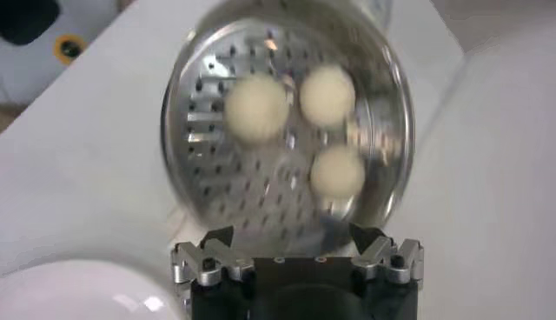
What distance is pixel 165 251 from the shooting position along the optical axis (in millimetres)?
444

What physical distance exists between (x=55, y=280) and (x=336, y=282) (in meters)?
0.41

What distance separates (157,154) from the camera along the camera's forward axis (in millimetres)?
439

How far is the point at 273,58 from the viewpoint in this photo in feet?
1.18

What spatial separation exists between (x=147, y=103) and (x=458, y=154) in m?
0.59

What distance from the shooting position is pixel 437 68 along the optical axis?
2.244ft

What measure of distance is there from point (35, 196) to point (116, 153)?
0.11 metres

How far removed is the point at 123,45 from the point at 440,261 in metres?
0.60

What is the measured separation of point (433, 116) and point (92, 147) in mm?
695

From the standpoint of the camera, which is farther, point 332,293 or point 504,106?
point 504,106

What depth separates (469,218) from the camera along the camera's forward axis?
481 millimetres

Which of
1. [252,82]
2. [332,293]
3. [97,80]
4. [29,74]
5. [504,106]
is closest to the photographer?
[332,293]

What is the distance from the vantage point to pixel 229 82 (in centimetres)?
33.6

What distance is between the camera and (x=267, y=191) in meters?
0.36

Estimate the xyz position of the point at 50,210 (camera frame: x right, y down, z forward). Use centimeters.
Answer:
(-31.1, 6.0, 38.4)

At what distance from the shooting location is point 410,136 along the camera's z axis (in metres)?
0.35

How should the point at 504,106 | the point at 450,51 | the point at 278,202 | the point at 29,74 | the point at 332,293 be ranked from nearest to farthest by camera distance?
the point at 332,293 → the point at 278,202 → the point at 504,106 → the point at 450,51 → the point at 29,74

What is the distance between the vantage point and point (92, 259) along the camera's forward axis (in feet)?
1.32

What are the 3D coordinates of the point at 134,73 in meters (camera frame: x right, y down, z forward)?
(-0.218, -0.137, 0.424)

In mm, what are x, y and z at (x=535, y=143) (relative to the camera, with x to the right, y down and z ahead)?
(433, -38, 480)

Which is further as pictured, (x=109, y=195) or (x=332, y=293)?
(x=109, y=195)

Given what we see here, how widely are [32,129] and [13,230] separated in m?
0.13
